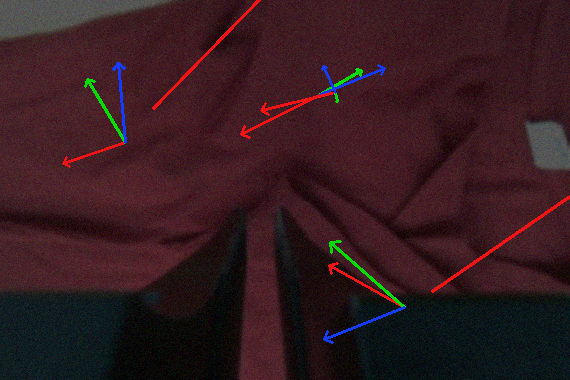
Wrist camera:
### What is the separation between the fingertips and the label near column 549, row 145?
About 162 millimetres

